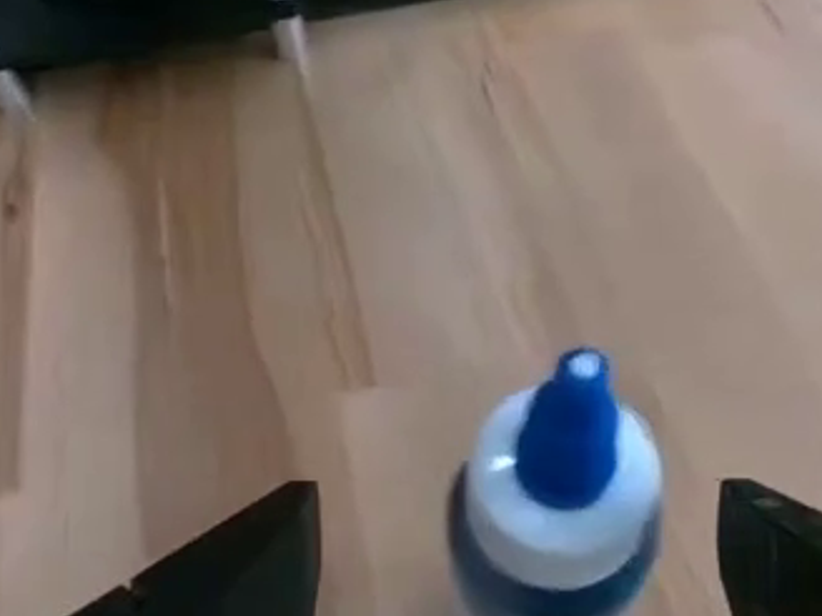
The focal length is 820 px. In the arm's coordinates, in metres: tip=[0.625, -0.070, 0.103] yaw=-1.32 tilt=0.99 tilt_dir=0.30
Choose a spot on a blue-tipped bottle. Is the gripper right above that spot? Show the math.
Blue-tipped bottle: at (552, 557)
Going straight down, the gripper lands at: (534, 524)
Error right in the picture ≈ 0.002 m
Error up in the picture ≈ -0.003 m
Picture right, in the arm's axes = (cos(yaw), sin(yaw)) = (cos(-1.32), sin(-1.32)) = (0.248, -0.969)
Picture up, in the arm's axes = (-sin(yaw), cos(yaw)) = (0.969, 0.248)
Move = error right × picture right + error up × picture up = 0.002 × (0.248, -0.969) + (-0.003) × (0.969, 0.248) = (-0.002, -0.003) m
New position = tip + move = (0.625, -0.070) + (-0.002, -0.003) = (0.623, -0.073) m
Distance to move = √((-0.002)² + (-0.003)²) = 0.004 m
Lined up (within 0.02 m)? 0.004 < 0.02, so yes
